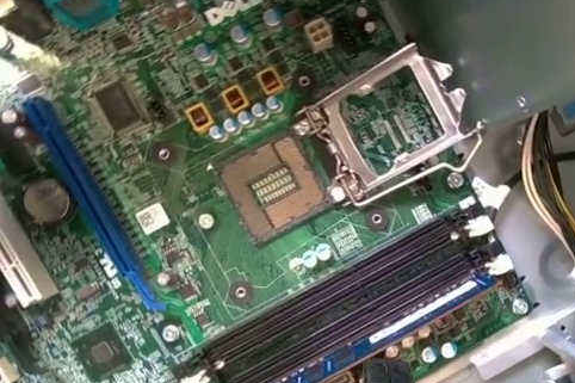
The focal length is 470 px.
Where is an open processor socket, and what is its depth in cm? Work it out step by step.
Location: (276, 186)
Edges: (254, 151), (293, 224)
Span in pixels = sqrt((293 - 254)^2 + (224 - 151)^2) = 83 px
Physical span: about 4.0 cm
Depth = focal length * physical span / span in pixels = 470 * 4.0 / 83 = 22.7 cm
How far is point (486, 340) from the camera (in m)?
0.250
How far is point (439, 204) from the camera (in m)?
0.235
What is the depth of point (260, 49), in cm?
22.5
